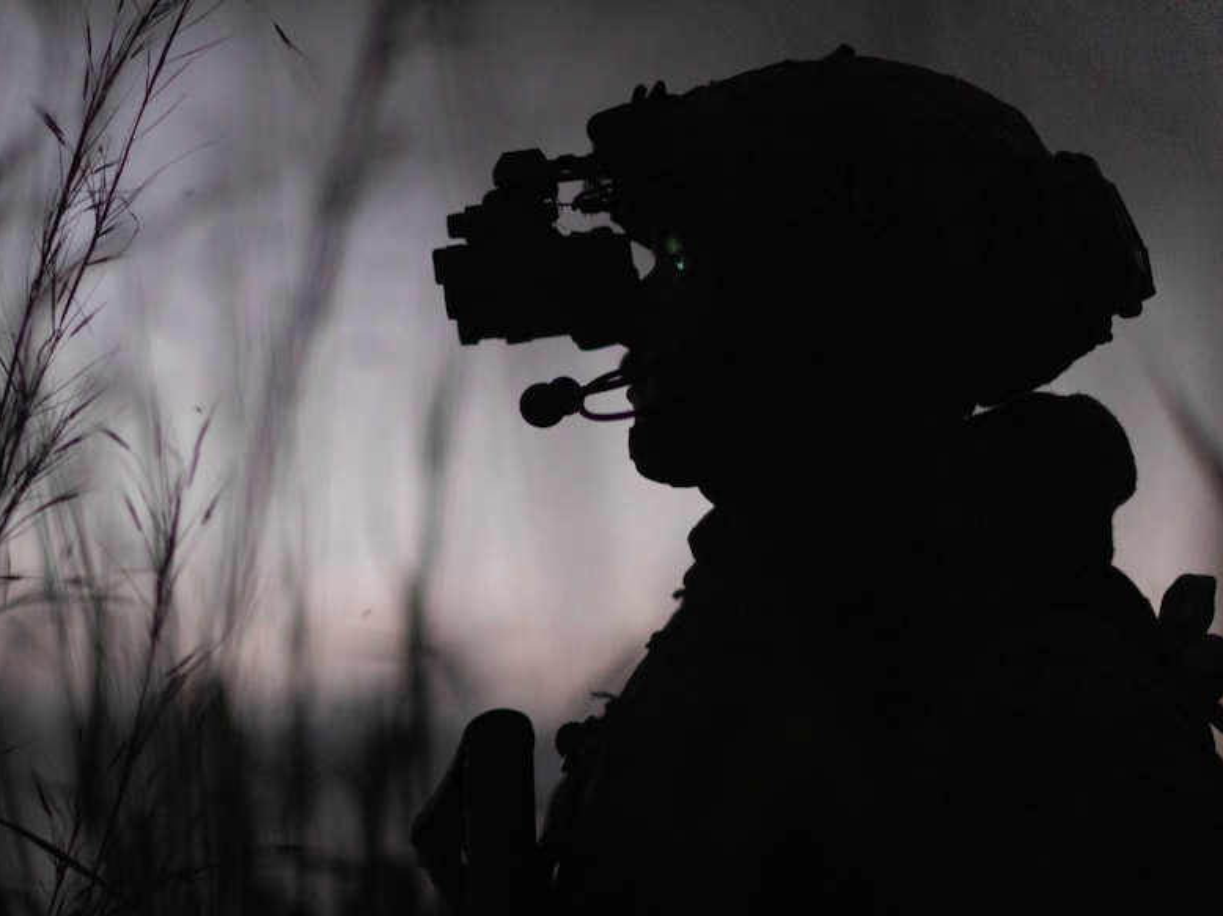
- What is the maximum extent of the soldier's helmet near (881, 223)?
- 30.0 cm.
